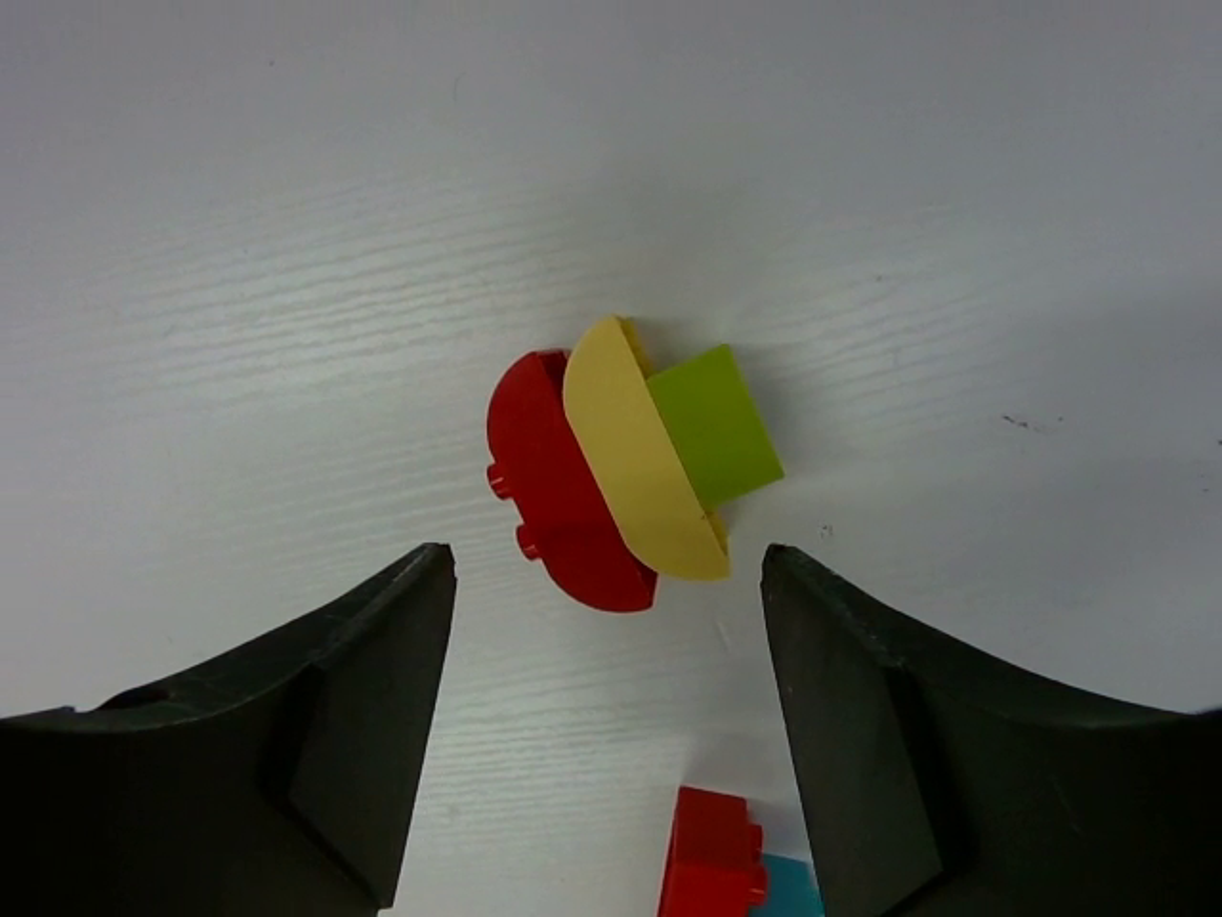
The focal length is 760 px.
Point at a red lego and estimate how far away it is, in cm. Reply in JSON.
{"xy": [541, 472], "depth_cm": 16.7}
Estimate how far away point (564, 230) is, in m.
0.187
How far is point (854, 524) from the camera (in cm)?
19.0
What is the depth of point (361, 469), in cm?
20.4
